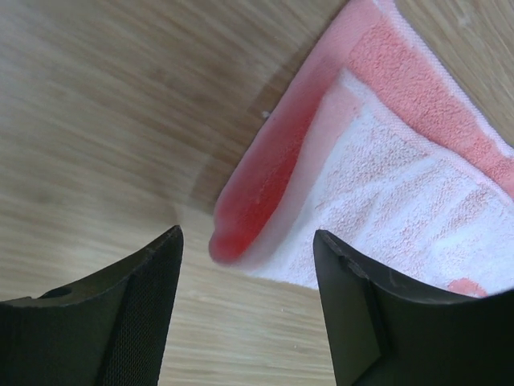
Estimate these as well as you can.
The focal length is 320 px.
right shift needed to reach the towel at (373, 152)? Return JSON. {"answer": true}
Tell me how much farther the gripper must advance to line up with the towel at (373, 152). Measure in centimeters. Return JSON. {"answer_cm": 3.7}
